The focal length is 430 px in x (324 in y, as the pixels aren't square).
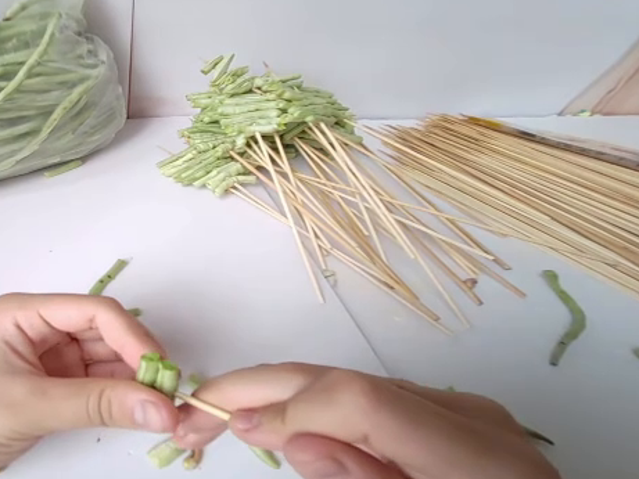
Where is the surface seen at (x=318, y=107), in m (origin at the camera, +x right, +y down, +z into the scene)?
(0.003, -0.134, 0.361)

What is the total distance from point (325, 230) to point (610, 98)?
529 mm

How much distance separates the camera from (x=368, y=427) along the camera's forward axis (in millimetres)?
132

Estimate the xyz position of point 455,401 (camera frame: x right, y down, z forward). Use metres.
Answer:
(0.030, 0.057, 0.159)

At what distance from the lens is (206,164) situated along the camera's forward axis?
1.222 feet

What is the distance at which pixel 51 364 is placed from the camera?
0.17m

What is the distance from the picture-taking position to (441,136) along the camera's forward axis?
1.793 feet

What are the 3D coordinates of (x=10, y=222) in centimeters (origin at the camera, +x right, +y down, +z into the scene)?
(-21.8, -0.9, 27.5)

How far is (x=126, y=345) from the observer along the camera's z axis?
153mm

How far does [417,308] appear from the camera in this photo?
0.33m

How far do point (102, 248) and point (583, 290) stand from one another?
0.975 ft

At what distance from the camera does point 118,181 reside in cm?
35.3

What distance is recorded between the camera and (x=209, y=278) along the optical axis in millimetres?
290

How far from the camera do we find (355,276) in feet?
1.09
